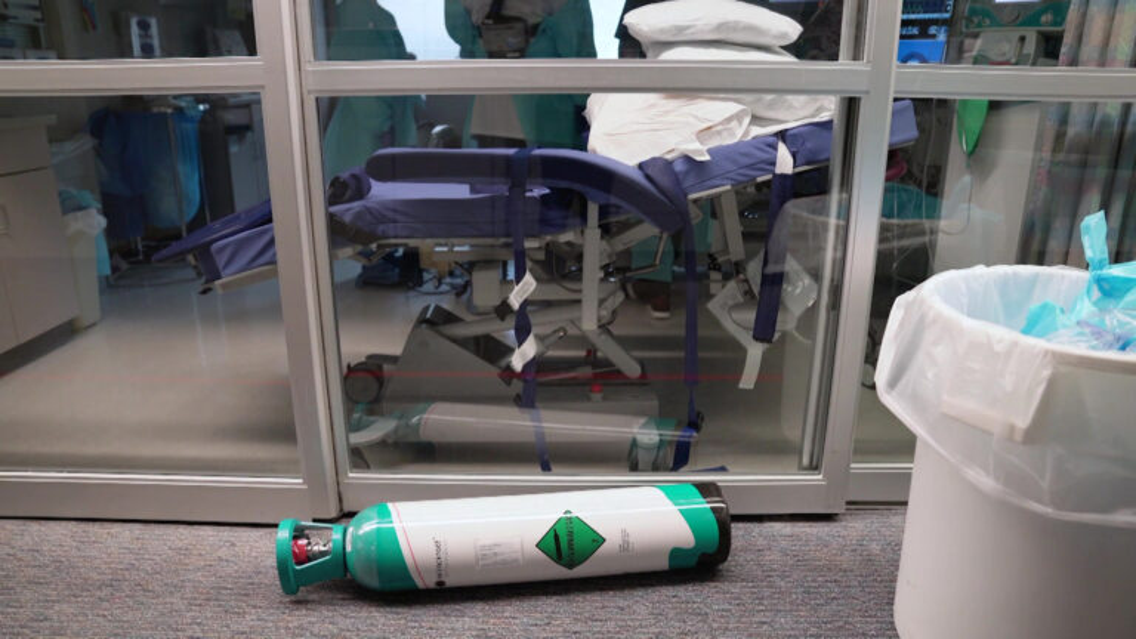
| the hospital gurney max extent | 1.72 m |
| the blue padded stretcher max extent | 1.70 m |
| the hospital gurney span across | 0.71 m |
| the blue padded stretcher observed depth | 2.09 m |
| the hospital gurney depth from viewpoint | 2.10 m |
